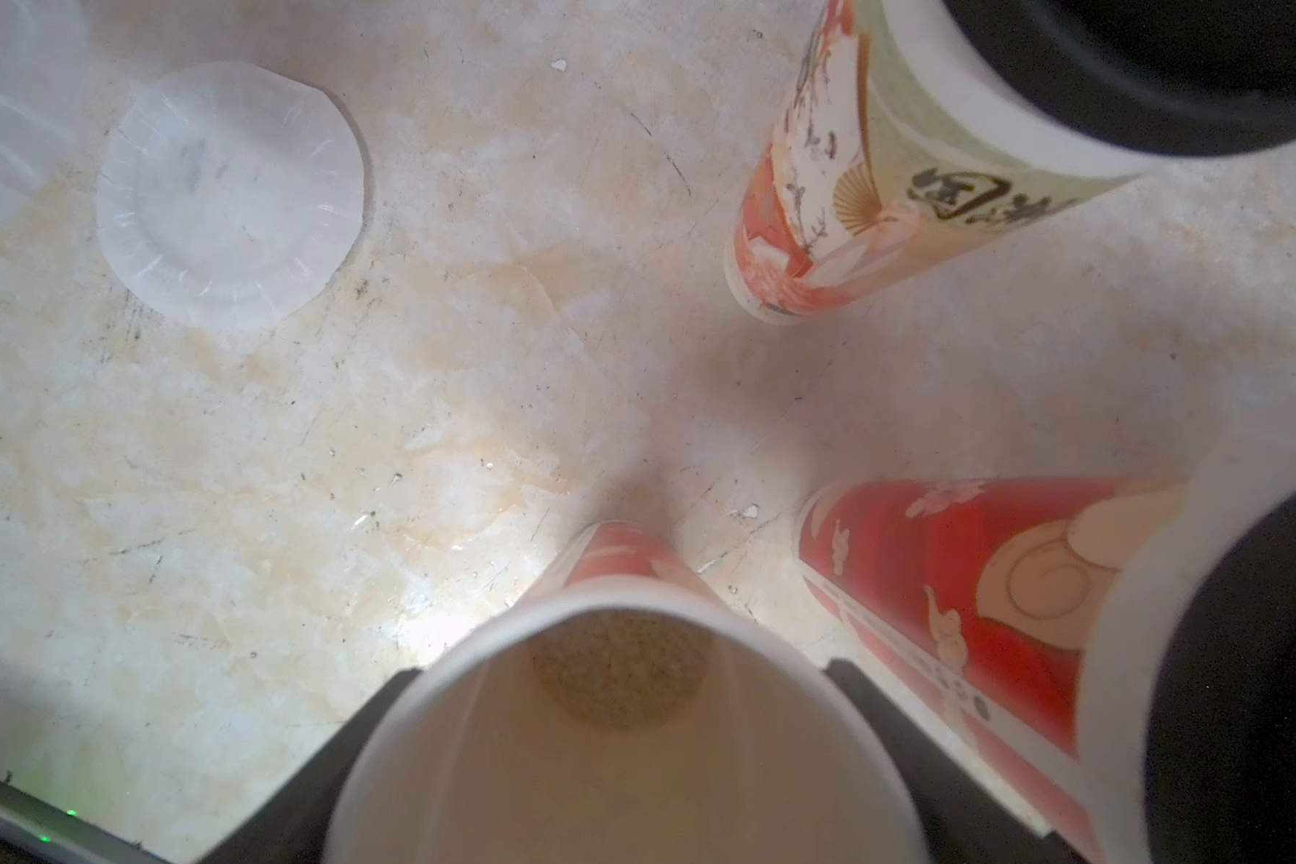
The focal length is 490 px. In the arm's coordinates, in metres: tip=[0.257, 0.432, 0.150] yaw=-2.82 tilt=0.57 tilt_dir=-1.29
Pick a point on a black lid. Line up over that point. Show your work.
Black lid: pixel (1169, 77)
Going straight down, the gripper lands at: (614, 577)
Error right in the image ≈ 0.073 m
Error up in the image ≈ 0.093 m
Image right, in the arm's axes = (cos(yaw), sin(yaw)) = (cos(-2.82), sin(-2.82)) = (-0.949, -0.316)
Image up, in the arm's axes = (-sin(yaw), cos(yaw)) = (0.316, -0.949)
Move = error right × image right + error up × image up = 0.073 × (-0.949, -0.316) + 0.093 × (0.316, -0.949) = (-0.040, -0.111) m
Target = tip + move = (0.257, 0.432) + (-0.040, -0.111) = (0.217, 0.321) m
Length of the move = √((-0.040)² + (-0.111)²) = 0.118 m
Already lined up (within 0.02 m)? 0.118 ≥ 0.02, so no
